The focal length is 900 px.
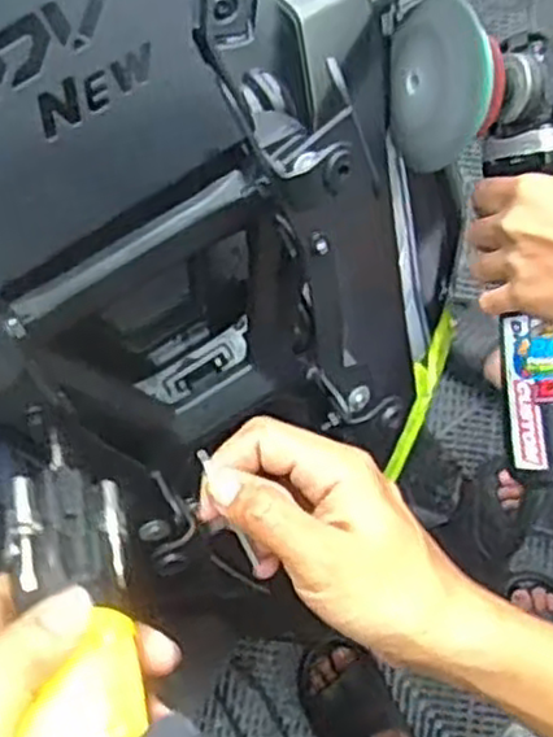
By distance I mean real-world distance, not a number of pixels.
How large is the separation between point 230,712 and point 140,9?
3.918 feet

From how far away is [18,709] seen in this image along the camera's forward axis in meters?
0.274

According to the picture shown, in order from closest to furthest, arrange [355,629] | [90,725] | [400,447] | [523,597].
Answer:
[90,725]
[355,629]
[400,447]
[523,597]

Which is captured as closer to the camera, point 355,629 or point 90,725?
point 90,725

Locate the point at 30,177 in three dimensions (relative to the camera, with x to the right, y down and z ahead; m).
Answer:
(-0.080, -0.062, 0.292)

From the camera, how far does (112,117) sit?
294 mm

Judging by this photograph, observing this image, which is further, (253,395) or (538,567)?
(538,567)

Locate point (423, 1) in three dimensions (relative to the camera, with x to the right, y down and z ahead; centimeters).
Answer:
(8.6, -21.3, 52.3)

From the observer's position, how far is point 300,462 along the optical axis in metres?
0.370

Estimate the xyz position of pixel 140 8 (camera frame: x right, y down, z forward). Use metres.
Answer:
(-0.042, -0.113, 0.282)

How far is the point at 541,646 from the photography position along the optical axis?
35.8 centimetres

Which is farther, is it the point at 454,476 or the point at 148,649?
the point at 454,476

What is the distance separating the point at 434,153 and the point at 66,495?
0.306m

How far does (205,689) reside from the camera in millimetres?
1308

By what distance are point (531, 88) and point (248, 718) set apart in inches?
40.75

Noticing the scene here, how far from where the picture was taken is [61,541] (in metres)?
0.324

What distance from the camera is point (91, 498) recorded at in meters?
0.350

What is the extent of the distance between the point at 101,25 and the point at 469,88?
275mm

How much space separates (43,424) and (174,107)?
15.3 centimetres

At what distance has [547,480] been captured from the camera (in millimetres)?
573

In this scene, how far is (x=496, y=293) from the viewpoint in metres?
0.558

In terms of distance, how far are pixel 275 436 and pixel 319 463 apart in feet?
0.072

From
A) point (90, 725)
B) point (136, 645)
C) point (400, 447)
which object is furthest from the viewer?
point (400, 447)
